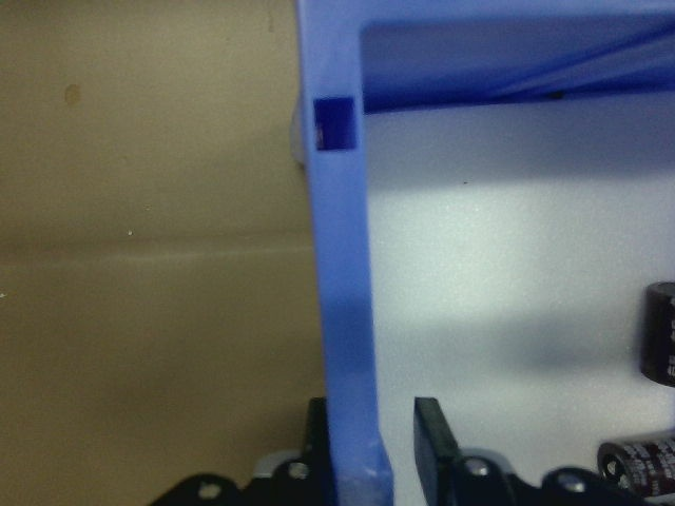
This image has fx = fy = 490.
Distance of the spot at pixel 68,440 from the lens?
Estimated at 26.0 cm.

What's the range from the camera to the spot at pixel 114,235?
Looks like 24.8 cm.

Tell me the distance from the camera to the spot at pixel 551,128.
It's about 24.4 cm away.

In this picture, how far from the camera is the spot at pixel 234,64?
Roughly 23.7 cm from the viewpoint.

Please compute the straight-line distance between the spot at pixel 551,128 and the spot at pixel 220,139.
~16.5 cm

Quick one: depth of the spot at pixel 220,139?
The spot at pixel 220,139 sits about 24.3 cm away.

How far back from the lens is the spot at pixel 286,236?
Estimated at 25.2 cm.

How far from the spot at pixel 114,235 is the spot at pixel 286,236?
roughly 8.7 cm

